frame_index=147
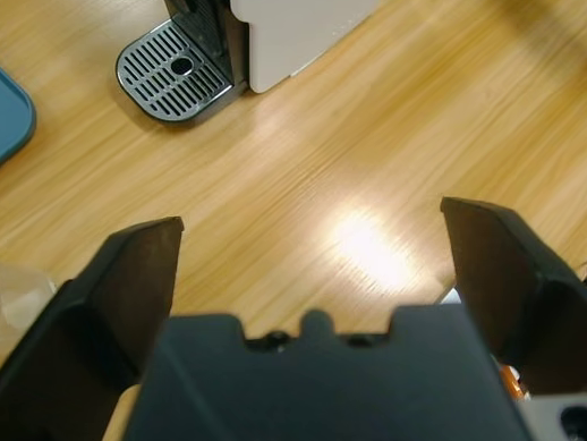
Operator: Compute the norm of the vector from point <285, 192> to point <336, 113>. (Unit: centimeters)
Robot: 10.3
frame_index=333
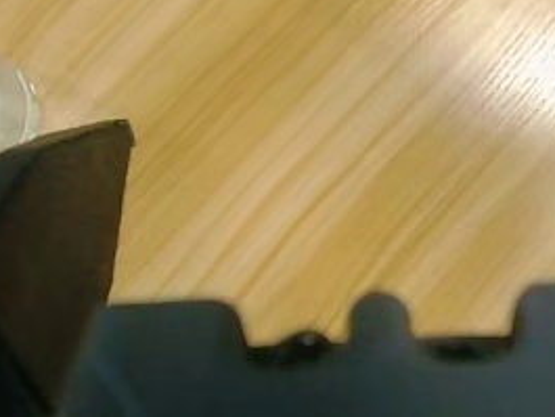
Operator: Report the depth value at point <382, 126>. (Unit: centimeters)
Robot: 31.4
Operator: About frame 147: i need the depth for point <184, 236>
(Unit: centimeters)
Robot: 30.9
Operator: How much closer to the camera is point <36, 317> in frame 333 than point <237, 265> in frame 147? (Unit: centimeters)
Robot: 21.8
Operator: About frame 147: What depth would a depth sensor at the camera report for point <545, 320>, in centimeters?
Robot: 7.3
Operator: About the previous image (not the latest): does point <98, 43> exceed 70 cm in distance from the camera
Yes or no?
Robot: no
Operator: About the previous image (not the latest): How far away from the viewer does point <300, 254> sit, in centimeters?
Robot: 32.1
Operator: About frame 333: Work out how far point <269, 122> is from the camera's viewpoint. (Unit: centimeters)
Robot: 32.0
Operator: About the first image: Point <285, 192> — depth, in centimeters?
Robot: 33.1
